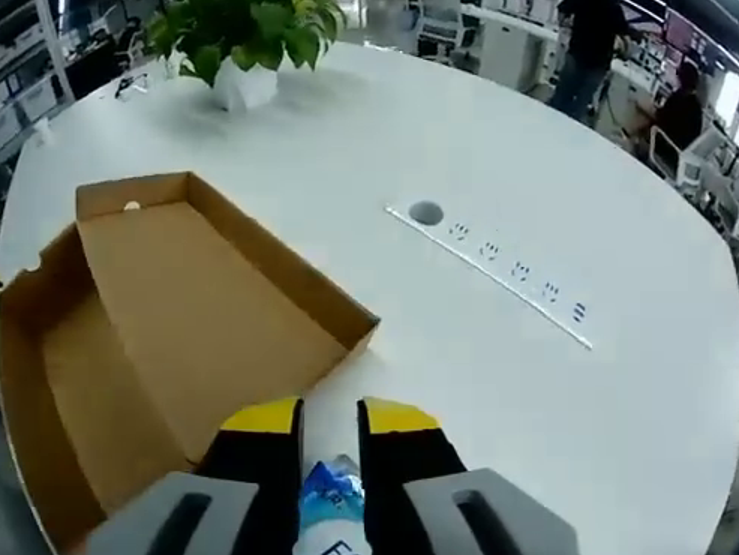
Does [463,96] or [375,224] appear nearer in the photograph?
[375,224]

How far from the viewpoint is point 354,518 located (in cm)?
15.7

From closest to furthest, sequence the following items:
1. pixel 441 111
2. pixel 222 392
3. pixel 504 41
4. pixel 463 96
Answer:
1. pixel 222 392
2. pixel 441 111
3. pixel 463 96
4. pixel 504 41

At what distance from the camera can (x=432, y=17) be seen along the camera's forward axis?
88.56 inches

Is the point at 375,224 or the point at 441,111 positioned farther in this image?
the point at 441,111

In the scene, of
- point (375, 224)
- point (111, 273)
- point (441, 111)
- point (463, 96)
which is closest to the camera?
point (111, 273)

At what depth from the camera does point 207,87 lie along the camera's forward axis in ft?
2.102

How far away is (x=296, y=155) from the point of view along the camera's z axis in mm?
431

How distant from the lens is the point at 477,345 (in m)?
0.271

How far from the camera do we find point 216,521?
0.040 meters

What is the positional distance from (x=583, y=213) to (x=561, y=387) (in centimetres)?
27.8

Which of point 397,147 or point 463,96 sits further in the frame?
point 463,96

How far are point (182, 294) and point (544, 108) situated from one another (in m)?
0.827

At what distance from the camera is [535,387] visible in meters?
0.247

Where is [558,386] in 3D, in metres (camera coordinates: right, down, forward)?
(0.180, 0.102, 0.246)

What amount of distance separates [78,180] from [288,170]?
18.93 inches

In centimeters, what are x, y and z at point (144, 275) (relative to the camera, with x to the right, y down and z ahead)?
(-18.9, 0.0, 21.8)

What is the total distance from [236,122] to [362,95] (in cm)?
25.9

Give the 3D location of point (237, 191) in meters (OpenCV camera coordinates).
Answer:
(-0.173, -0.115, 0.381)

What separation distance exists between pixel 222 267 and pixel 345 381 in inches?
6.03

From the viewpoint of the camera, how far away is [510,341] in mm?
273

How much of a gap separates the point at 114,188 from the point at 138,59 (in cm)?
600.8

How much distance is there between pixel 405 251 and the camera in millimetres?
330
